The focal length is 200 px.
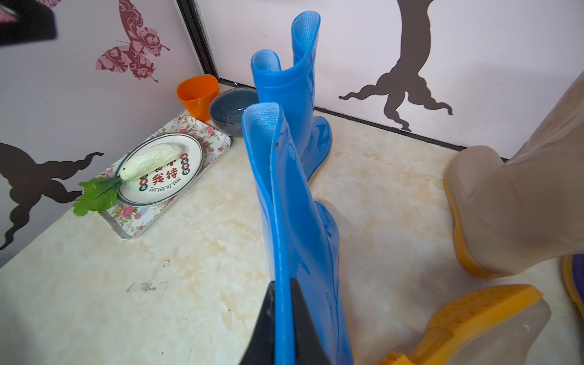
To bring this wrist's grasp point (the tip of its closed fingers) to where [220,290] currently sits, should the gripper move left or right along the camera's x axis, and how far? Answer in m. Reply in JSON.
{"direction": "left", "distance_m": 0.106}

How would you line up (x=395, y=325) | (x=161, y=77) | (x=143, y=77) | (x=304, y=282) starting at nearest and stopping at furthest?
(x=304, y=282) → (x=395, y=325) → (x=143, y=77) → (x=161, y=77)

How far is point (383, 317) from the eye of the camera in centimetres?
29.5

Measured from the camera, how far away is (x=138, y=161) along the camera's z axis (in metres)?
0.44

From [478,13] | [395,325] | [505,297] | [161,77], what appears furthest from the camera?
[161,77]

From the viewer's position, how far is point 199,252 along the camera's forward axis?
0.37 m

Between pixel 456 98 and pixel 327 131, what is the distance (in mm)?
276

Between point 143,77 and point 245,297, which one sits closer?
point 245,297

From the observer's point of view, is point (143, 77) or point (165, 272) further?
point (143, 77)

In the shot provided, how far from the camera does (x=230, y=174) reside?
0.47m

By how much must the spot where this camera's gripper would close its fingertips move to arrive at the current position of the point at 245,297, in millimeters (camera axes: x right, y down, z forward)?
(-63, 130, 230)

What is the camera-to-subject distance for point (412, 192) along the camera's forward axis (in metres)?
0.40

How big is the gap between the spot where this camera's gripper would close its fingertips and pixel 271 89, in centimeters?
15.7

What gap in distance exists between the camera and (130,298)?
0.34m

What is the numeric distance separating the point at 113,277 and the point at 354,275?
0.42m

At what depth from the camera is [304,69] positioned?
19.0cm

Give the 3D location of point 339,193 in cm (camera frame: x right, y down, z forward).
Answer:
(11.2, 3.4, 41.5)

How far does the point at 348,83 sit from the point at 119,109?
594mm

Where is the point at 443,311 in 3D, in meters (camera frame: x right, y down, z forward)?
(0.217, 0.172, 0.278)

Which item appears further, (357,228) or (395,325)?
(357,228)

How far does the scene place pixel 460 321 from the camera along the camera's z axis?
230 millimetres

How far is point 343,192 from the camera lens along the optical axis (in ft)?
1.36

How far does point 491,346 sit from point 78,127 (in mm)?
789

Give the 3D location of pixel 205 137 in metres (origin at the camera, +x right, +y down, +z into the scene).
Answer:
(-0.208, -0.092, 0.538)

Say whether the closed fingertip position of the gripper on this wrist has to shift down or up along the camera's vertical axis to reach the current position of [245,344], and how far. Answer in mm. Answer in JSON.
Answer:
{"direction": "down", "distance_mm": 174}

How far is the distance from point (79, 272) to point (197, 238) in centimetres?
21.4

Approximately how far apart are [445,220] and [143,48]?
0.77 m
